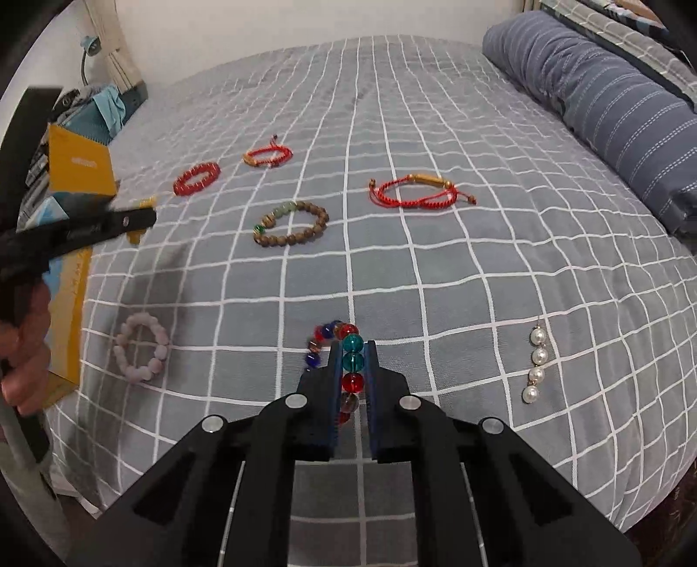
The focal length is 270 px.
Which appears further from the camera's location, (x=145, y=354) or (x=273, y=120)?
(x=273, y=120)

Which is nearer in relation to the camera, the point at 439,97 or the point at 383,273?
the point at 383,273

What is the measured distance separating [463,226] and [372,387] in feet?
0.580

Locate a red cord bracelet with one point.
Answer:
(416, 192)

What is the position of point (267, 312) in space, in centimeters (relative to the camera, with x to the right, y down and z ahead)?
(-6.3, 2.0, 18.4)

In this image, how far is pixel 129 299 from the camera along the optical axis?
20.2cm

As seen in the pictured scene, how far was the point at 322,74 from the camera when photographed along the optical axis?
0.575 m

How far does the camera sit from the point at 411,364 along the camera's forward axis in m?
0.160

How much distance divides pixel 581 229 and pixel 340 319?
26.0 cm

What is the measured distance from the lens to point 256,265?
0.206 meters

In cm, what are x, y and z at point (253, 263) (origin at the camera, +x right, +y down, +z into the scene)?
(-8.3, -1.7, 20.7)

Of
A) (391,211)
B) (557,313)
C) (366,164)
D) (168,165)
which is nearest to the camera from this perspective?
(557,313)

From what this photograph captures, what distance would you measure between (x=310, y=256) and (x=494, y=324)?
0.146 metres

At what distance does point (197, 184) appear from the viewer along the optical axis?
0.971ft

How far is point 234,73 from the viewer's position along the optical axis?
659 mm

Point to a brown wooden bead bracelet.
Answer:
(291, 223)

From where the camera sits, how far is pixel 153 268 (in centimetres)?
21.9

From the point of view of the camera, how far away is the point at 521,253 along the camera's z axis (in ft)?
0.643

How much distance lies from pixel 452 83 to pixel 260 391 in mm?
722
